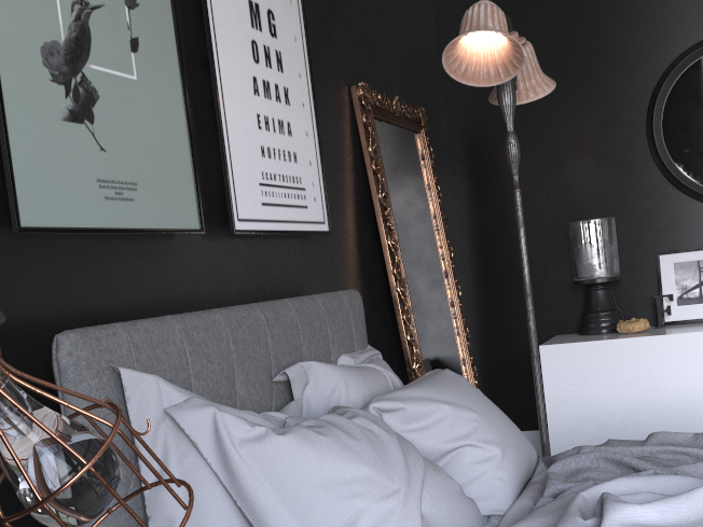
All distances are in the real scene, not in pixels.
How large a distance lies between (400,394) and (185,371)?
27.9 inches

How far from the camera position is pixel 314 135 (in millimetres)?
3685

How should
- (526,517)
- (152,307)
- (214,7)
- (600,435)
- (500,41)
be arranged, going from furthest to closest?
(600,435) → (500,41) → (214,7) → (152,307) → (526,517)

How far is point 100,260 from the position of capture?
2.43m

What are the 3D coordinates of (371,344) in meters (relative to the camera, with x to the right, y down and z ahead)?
(0.09, 0.35, 4.13)

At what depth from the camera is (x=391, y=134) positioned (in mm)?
4603

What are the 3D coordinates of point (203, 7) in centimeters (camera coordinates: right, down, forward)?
(-45, -78, 300)

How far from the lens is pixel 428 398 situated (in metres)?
2.84

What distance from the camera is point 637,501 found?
2113 mm

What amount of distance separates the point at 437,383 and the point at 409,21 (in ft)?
9.20

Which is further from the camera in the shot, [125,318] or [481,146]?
[481,146]

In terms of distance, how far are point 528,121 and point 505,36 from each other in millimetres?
1945

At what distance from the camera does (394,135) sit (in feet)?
15.2

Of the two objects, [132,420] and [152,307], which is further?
[152,307]

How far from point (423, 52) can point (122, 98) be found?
316 centimetres

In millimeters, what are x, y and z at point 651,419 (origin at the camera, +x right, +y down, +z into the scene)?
(1498, 778, 4682)

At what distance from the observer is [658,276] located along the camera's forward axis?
5.23 metres

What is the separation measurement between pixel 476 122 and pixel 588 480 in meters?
3.32

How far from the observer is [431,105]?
5.47 m

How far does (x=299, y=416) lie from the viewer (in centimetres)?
271

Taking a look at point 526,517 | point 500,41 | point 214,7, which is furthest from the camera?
point 500,41

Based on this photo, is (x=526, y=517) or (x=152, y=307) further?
(x=152, y=307)

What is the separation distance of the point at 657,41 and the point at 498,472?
3.33m
